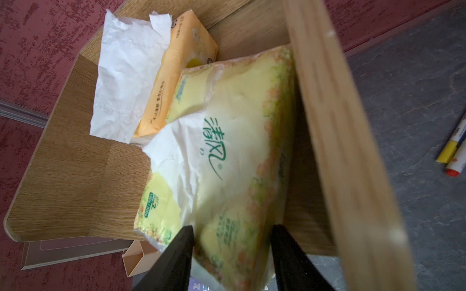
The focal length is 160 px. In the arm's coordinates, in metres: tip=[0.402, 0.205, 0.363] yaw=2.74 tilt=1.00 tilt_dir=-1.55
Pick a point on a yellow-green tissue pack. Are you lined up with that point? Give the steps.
Yellow-green tissue pack: pixel (219, 154)
Where the gripper would land if lowered vertically: (231, 235)
Offset right in the picture ~ 0.006 m, ignoring height (the point only appears left of the landing spot because of the viewpoint)
Offset up in the picture ~ 0.039 m
Picture right, in the arm's axes = (cos(yaw), sin(yaw)) = (cos(2.74), sin(2.74)) = (-0.920, 0.391)
Picture up, in the arm's axes = (-sin(yaw), cos(yaw)) = (-0.391, -0.920)
Move = offset right * picture right + offset up * picture up = 0.006 * (-0.920, 0.391) + 0.039 * (-0.391, -0.920) = (-0.021, -0.034) m
New position = tip + move = (0.402, 0.205) + (-0.021, -0.034) = (0.381, 0.171) m
Distance to move = sqrt((-0.021)**2 + (-0.034)**2) = 0.040 m
Lined up (within 0.02 m)? 0.040 >= 0.02, so no
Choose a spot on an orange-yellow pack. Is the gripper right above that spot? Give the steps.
Orange-yellow pack: pixel (193, 47)
Where the gripper would land if lowered vertically: (231, 235)
Offset right in the picture ~ -0.033 m
Offset up in the picture ~ 0.150 m
Picture right, in the arm's axes = (cos(yaw), sin(yaw)) = (cos(2.74), sin(2.74)) = (-0.920, 0.391)
Picture up, in the arm's axes = (-sin(yaw), cos(yaw)) = (-0.391, -0.920)
Move = offset right * picture right + offset up * picture up = -0.033 * (-0.920, 0.391) + 0.150 * (-0.391, -0.920) = (-0.028, -0.151) m
New position = tip + move = (0.402, 0.205) + (-0.028, -0.151) = (0.374, 0.054) m
Distance to move = sqrt((-0.028)**2 + (-0.151)**2) = 0.154 m
Lined up (within 0.02 m)? 0.154 >= 0.02, so no
